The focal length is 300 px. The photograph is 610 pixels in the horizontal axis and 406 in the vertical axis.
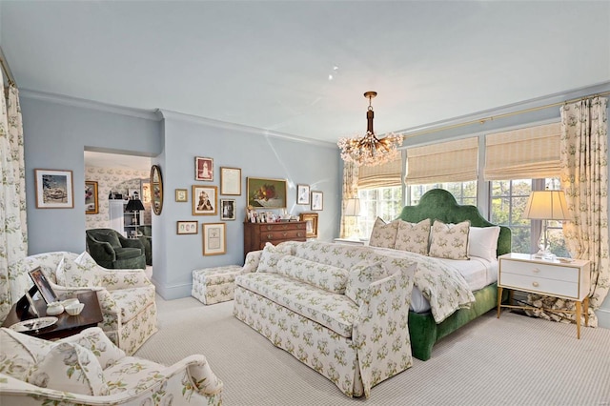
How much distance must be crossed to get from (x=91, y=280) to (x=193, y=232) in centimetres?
166

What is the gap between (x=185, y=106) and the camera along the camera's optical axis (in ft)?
13.1

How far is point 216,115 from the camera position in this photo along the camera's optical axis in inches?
173

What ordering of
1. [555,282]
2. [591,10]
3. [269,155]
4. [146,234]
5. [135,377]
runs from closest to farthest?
[135,377] → [591,10] → [555,282] → [269,155] → [146,234]

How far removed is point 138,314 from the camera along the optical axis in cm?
287

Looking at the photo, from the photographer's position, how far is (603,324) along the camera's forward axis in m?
3.33

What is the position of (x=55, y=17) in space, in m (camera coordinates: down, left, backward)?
(-1.31, 1.77, -2.09)

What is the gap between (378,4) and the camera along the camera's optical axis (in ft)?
6.38

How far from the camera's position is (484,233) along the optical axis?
154 inches

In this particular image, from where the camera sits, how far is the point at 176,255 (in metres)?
4.38

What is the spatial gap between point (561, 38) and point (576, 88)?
1490 millimetres

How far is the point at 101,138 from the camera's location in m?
3.98

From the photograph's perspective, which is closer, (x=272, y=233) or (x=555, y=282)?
(x=555, y=282)

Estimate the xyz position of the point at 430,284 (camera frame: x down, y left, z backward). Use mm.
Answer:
(720, -1108, -2609)

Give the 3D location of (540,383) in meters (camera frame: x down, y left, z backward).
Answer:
(1.40, -1.83, -2.29)

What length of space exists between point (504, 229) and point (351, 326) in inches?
123

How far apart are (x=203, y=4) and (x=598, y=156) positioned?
4.26m

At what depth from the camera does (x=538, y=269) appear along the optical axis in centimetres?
326

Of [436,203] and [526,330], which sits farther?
[436,203]

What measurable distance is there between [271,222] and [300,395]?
10.2 feet

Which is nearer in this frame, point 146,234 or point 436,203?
point 436,203

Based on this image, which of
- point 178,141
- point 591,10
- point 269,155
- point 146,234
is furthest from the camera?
point 146,234

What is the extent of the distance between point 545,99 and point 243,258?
191 inches
